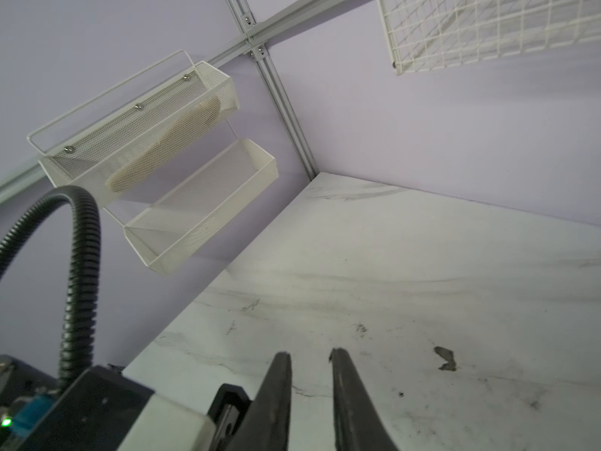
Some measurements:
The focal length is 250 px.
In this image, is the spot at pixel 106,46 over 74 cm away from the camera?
no
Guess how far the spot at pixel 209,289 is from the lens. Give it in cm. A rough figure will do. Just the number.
66
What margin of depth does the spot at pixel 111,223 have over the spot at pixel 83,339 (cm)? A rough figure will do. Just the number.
46
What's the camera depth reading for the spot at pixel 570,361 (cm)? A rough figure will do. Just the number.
27
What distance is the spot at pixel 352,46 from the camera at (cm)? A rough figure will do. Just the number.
45
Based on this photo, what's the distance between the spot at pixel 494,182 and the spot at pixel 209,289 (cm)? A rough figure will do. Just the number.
65
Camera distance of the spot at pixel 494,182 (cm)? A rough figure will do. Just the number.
42
